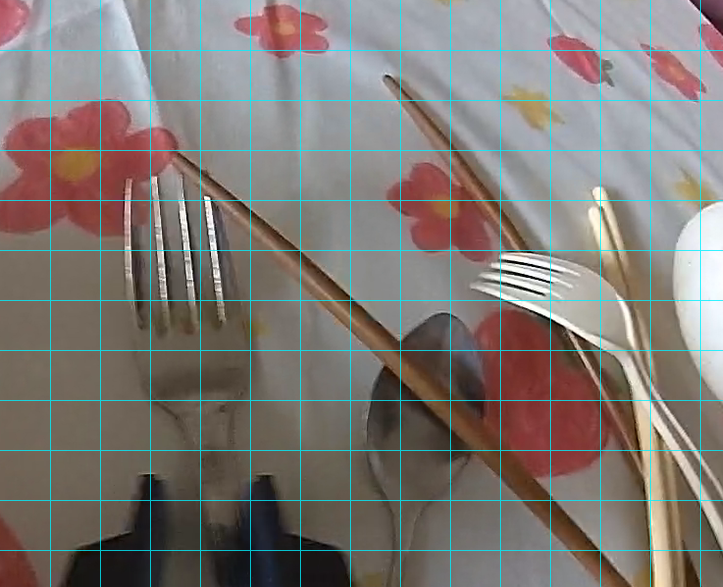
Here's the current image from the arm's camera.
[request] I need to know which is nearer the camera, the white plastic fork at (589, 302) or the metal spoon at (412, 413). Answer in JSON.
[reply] {"estimate": "metal spoon"}
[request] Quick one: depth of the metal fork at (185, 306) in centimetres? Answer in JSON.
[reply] {"estimate_cm": 14.5}
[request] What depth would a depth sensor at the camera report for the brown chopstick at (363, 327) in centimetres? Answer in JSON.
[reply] {"estimate_cm": 15.0}
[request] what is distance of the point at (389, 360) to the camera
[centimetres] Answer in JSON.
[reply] {"estimate_cm": 14.1}
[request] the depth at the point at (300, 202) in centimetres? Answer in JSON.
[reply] {"estimate_cm": 17.1}
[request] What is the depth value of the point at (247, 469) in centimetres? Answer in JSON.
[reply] {"estimate_cm": 12.9}
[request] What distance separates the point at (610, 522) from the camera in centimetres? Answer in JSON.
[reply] {"estimate_cm": 14.7}
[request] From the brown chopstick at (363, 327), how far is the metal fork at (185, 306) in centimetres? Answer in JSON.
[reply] {"estimate_cm": 4.4}
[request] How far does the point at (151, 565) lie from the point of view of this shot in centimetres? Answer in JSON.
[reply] {"estimate_cm": 8.7}
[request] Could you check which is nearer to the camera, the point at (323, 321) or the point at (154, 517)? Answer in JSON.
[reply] {"estimate": "point at (154, 517)"}
